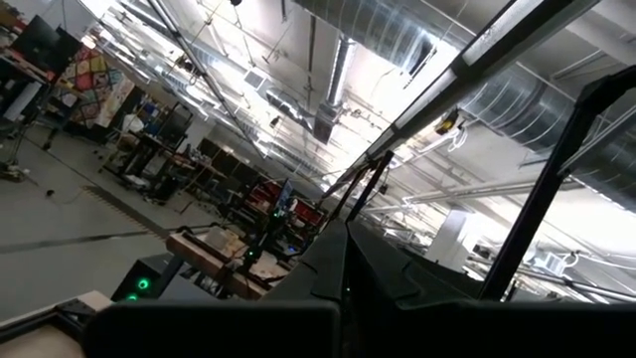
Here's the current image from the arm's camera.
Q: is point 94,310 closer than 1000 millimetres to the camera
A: Yes.
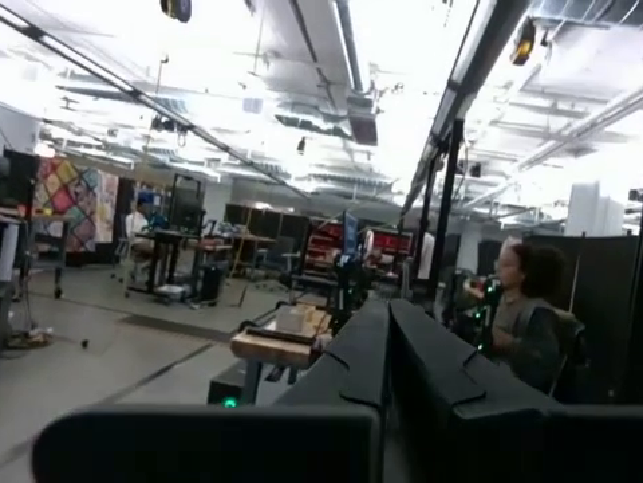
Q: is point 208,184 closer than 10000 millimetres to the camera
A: Yes.
